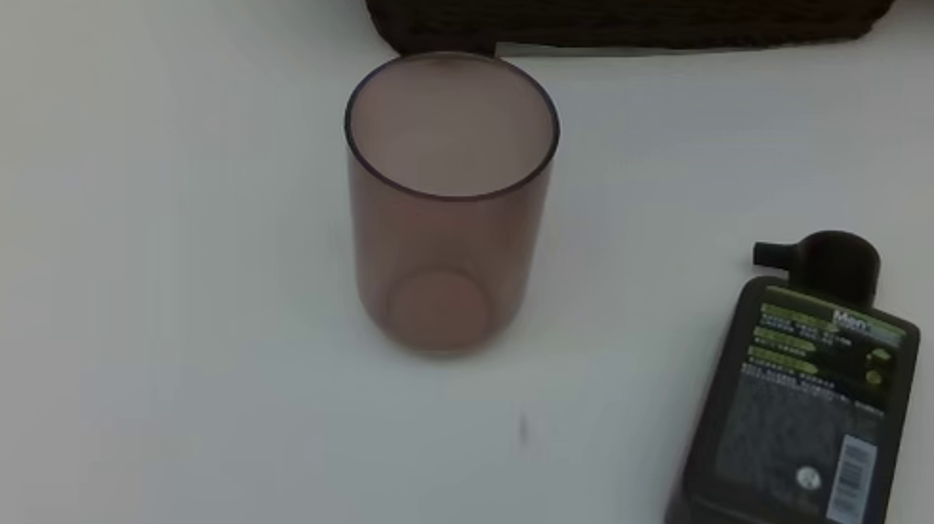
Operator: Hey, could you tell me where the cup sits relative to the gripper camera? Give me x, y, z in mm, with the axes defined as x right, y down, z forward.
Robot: (-1, -66, 412)
